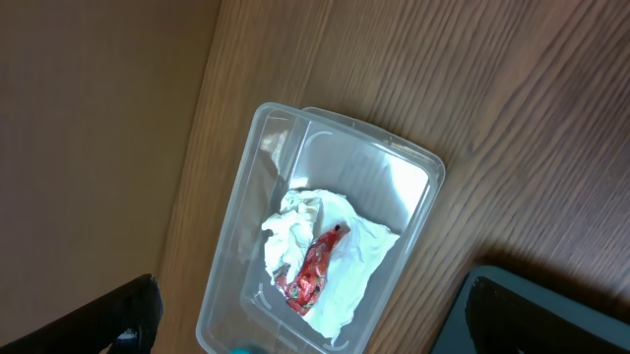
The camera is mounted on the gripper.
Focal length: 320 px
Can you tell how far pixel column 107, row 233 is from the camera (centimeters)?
45.2 cm
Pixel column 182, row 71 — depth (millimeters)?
443 mm
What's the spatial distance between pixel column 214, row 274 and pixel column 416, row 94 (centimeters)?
30.9 cm
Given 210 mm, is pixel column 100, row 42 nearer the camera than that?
Nope
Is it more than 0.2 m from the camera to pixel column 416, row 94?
Yep
